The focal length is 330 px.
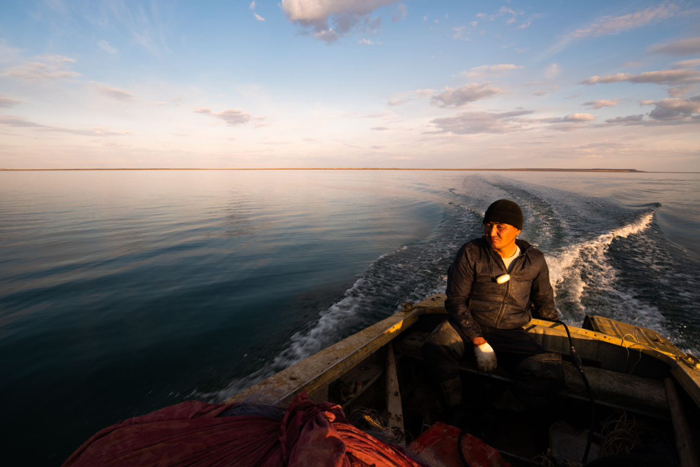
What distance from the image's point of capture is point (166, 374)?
446 cm

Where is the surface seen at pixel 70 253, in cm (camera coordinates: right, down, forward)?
(-810, 59, 953)

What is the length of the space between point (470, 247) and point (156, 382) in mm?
4296

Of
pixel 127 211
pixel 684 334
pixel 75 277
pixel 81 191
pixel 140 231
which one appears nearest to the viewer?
pixel 684 334

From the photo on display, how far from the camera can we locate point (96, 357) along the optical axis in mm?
4769

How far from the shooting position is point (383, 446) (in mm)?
1504

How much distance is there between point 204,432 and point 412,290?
609 centimetres

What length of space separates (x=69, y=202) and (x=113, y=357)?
73.1ft

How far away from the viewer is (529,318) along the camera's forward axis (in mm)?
3301

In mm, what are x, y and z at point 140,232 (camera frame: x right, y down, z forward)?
(-7934, -42, 12451)

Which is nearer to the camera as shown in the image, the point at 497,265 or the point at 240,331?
the point at 497,265

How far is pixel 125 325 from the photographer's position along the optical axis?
18.5 ft

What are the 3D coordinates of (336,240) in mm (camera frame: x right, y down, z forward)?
(-471, 268, 11735)

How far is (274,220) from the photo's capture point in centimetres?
1584

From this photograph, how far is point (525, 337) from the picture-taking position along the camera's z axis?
3.11m

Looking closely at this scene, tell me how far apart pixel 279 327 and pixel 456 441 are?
405cm

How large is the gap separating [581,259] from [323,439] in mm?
9718

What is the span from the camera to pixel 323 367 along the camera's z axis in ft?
8.86

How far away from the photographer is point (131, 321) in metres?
5.80

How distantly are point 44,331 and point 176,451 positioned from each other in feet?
19.9

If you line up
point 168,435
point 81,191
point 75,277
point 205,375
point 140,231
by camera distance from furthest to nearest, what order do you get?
point 81,191 > point 140,231 > point 75,277 > point 205,375 > point 168,435

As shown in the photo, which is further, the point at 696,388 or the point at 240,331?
the point at 240,331

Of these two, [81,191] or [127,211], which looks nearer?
[127,211]
